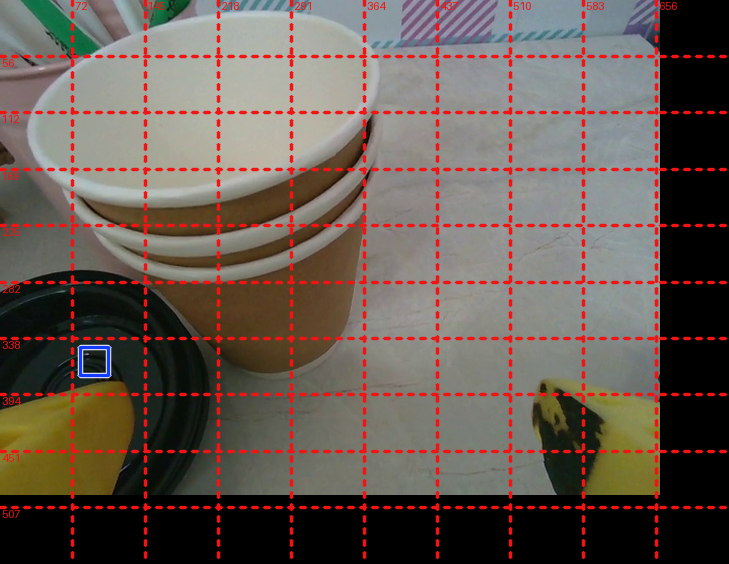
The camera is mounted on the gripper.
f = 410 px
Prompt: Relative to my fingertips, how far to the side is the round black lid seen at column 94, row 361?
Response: Best guess: 8.8 cm to the left.

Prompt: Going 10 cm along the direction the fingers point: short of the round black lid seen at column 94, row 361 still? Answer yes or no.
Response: no

